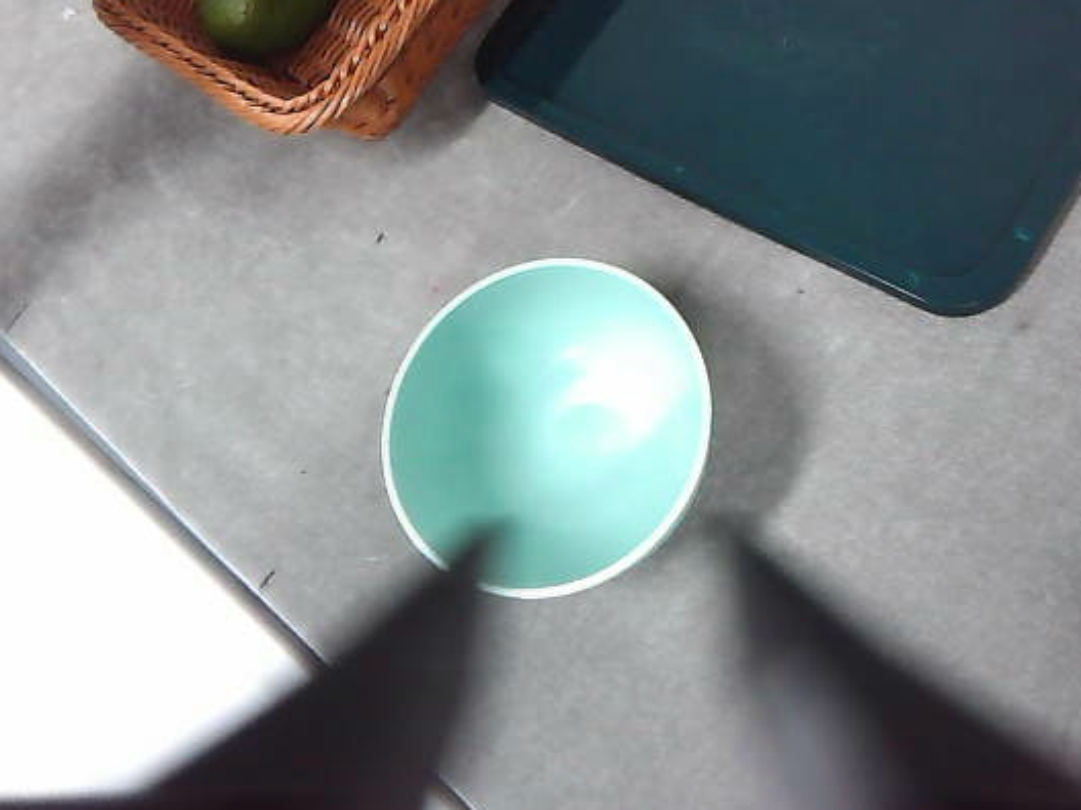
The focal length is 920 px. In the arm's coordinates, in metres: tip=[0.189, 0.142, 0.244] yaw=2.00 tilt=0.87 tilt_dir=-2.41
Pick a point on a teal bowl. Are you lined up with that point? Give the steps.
Teal bowl: pixel (548, 425)
Spot straight below the gripper: (819, 683)
Gap right in the picture ≈ -0.097 m
Gap up in the picture ≈ 0.097 m
Picture right, in the arm's axes = (cos(yaw), sin(yaw)) = (cos(2.00), sin(2.00)) = (-0.416, 0.909)
Picture up, in the arm's axes = (-sin(yaw), cos(yaw)) = (-0.909, -0.416)
Move = gap right × picture right + gap up × picture up = -0.097 × (-0.416, 0.909) + 0.097 × (-0.909, -0.416) = (-0.048, -0.129) m
Goal = tip + move = (0.189, 0.142) + (-0.048, -0.129) = (0.141, 0.013) m
Distance to move = √((-0.048)² + (-0.129)²) = 0.138 m
Lined up (within 0.02 m)? 0.138 ≥ 0.02, so no
